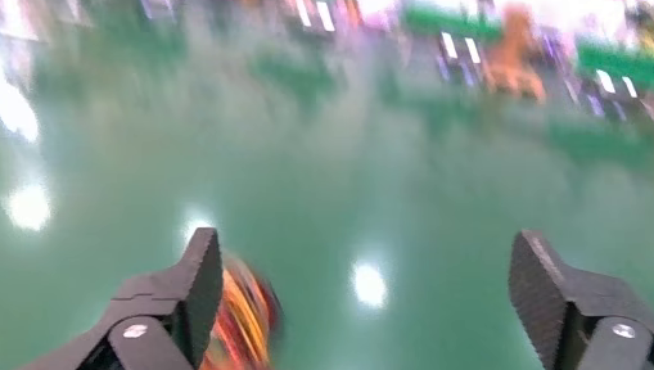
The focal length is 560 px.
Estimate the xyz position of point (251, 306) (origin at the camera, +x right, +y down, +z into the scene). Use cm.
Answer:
(-4.8, 7.7, 35.3)

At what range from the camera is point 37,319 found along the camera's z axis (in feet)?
5.549

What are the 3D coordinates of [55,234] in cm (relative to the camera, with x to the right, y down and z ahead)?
(-100.1, 18.4, 206.0)

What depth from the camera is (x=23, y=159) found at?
247.1 centimetres

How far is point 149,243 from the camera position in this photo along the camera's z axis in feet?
6.878

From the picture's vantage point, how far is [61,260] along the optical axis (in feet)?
6.372

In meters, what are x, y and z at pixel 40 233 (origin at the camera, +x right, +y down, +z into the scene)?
(-1.056, 0.179, 2.054)

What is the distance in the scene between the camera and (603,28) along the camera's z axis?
4.913 m

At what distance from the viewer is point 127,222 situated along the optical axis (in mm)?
2192

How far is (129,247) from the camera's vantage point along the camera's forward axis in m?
2.057

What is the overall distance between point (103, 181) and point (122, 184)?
85 mm

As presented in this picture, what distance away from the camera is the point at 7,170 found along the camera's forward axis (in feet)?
7.815

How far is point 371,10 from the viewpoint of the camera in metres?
5.256
